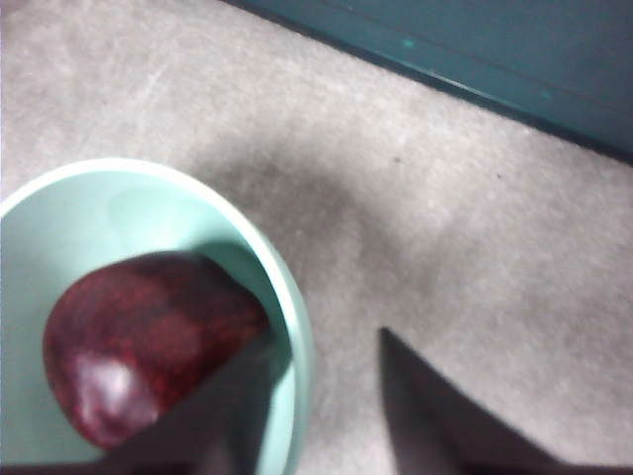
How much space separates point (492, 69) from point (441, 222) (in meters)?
0.053

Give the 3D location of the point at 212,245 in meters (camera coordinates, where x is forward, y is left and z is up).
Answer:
(0.158, 0.040, -0.003)

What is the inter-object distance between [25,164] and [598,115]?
0.757ft

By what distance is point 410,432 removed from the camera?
9.1 cm

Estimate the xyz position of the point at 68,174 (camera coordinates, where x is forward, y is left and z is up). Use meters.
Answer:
(0.131, 0.075, 0.018)

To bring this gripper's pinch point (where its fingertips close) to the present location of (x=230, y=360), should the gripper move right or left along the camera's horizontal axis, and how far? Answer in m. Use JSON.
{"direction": "left", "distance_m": 0.022}

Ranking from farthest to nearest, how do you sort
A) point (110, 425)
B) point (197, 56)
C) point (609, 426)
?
point (197, 56)
point (609, 426)
point (110, 425)

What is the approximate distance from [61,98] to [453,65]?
6.69 inches

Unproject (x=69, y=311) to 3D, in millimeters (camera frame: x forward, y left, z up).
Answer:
(121, 68, -20)

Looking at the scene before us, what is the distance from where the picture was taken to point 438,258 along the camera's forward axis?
0.501 feet

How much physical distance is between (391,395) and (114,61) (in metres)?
0.182

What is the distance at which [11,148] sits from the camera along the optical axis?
207mm

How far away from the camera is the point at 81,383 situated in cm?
11.3

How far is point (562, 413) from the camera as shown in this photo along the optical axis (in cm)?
13.9

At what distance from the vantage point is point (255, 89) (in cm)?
17.7

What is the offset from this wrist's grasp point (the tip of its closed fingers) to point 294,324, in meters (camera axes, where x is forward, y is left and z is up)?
(-0.016, 0.008, 0.008)

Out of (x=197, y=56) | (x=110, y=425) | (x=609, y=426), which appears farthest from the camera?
(x=197, y=56)

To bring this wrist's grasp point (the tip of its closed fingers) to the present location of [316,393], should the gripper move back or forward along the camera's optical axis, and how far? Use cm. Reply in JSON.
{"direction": "forward", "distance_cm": 3.7}

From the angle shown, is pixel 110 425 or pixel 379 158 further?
pixel 379 158

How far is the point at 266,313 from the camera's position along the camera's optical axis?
0.148 meters

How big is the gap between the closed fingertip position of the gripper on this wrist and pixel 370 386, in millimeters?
41

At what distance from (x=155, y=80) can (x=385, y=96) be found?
0.098 m

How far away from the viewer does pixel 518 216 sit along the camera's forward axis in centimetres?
14.7

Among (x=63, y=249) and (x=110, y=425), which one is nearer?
(x=110, y=425)

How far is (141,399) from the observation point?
10.9 centimetres

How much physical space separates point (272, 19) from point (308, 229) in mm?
84

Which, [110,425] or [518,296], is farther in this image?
[518,296]
